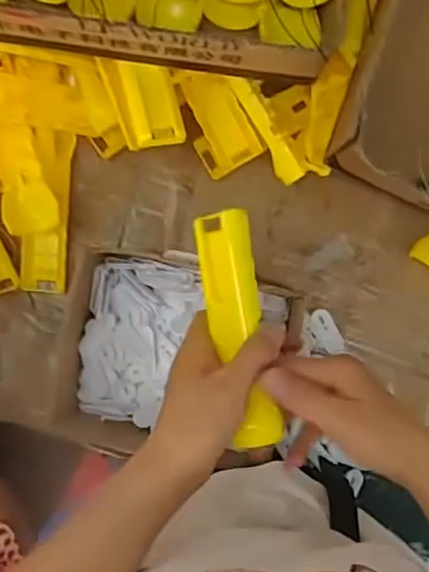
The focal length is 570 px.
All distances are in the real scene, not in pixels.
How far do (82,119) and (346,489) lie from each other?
41.4 cm

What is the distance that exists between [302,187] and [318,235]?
0.166 ft

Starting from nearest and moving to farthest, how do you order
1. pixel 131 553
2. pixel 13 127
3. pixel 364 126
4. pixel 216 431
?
pixel 131 553 < pixel 216 431 < pixel 364 126 < pixel 13 127

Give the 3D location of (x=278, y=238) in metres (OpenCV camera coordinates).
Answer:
(0.065, -0.048, 0.583)

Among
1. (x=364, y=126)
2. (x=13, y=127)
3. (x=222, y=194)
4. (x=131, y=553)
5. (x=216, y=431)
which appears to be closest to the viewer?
(x=131, y=553)

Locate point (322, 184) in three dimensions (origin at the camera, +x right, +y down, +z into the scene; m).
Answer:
(0.109, -0.102, 0.575)

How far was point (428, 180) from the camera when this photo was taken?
1.602ft

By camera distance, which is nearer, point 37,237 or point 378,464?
point 378,464

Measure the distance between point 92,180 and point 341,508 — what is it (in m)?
0.386

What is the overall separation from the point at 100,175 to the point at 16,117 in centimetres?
9.2

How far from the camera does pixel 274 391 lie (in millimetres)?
370

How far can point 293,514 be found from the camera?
0.409 m

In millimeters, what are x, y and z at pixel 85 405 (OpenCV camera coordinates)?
(-129, 120, 572)

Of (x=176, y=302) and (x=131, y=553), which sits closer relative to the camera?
(x=131, y=553)

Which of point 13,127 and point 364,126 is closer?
point 364,126

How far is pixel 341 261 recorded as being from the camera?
57.9 centimetres

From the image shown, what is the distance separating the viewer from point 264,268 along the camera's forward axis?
584mm

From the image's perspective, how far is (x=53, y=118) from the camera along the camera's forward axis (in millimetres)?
543

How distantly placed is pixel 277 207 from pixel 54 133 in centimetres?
22.5

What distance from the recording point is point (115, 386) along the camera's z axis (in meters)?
0.558

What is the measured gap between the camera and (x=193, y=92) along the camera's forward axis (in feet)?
1.793

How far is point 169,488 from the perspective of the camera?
0.331m

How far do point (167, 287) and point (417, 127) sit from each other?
261mm
